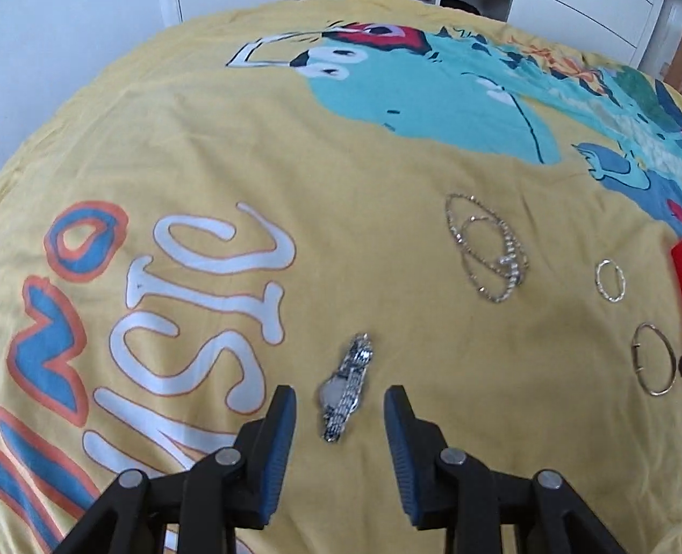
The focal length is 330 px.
**Is the spot at <171, 381> less than 0.4 meters away from where the picture was taken?**
yes

**Is the gap between the camera and the bed near <183, 160> smaller than 0.55 meters?**
yes

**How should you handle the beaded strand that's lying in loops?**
Lift it gently and slowly so the loops don't tangle or snag on the fabric.

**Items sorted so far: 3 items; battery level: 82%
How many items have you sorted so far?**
I have sorted 3 items so far.

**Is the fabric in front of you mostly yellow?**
Yes, mostly yellow.

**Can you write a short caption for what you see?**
Several pieces of silvery jewellery are spread out on yellow fabric with a colourful cartoon print.

